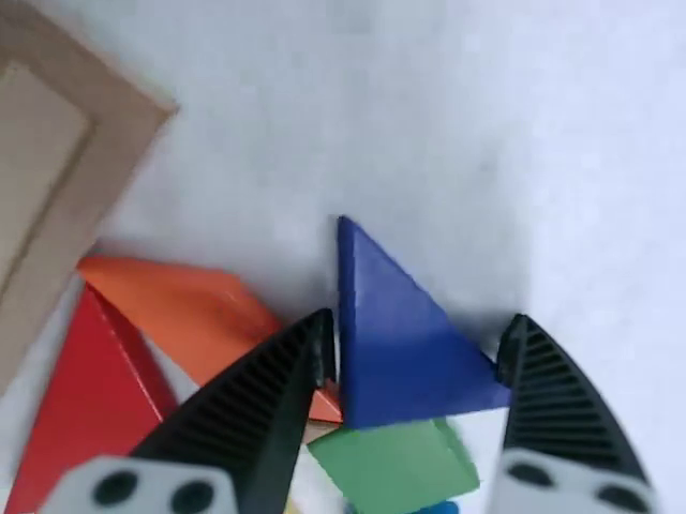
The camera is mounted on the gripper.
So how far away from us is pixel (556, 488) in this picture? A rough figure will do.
The estimated depth of pixel (556, 488) from the camera is 0.07 m.
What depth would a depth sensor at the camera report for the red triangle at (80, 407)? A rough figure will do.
The red triangle at (80, 407) sits 0.14 m from the camera.
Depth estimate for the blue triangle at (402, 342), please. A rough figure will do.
As far as I can tell, the blue triangle at (402, 342) is 0.12 m from the camera.
